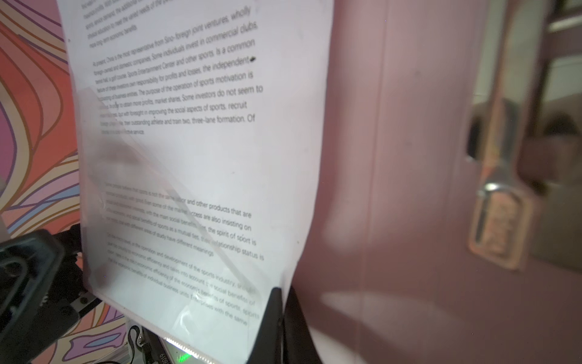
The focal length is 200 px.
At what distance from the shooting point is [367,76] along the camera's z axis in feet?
0.209

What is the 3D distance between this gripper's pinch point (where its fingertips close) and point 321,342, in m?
0.028

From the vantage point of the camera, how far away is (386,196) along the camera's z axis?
67 mm

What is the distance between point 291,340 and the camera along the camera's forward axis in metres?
0.063

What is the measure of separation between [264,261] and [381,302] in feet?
0.166

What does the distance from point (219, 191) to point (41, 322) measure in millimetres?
161

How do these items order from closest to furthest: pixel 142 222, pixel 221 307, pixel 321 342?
pixel 321 342 < pixel 221 307 < pixel 142 222

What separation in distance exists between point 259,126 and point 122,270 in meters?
0.159

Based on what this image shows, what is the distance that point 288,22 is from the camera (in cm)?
7.3

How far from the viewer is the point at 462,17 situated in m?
0.052

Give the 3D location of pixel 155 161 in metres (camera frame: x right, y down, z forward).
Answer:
(-0.077, -0.011, 0.127)

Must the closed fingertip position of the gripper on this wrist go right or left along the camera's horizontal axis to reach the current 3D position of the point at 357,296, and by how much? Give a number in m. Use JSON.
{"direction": "right", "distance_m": 0.032}

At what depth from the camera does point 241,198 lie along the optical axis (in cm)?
9.8

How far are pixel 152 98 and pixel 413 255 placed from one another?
14.6 centimetres

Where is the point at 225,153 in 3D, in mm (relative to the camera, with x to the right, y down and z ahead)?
(-26, -12, 98)

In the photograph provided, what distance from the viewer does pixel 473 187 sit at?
0.056 meters

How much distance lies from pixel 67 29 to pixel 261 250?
0.684 ft

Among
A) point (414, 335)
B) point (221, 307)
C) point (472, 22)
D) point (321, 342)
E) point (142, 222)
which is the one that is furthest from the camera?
point (142, 222)

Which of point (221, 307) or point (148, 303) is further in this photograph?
point (148, 303)

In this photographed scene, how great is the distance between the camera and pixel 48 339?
138mm

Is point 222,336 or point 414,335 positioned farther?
point 222,336

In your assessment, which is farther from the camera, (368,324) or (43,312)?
(43,312)

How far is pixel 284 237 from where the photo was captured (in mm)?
91

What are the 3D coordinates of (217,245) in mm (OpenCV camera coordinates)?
(-34, 33, 111)

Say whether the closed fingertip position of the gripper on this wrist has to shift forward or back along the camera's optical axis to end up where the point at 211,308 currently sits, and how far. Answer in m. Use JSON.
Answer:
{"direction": "forward", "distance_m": 0.025}

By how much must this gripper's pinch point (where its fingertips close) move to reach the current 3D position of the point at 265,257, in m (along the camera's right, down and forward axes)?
(-0.006, -0.017, 0.002)

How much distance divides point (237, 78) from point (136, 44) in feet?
0.262
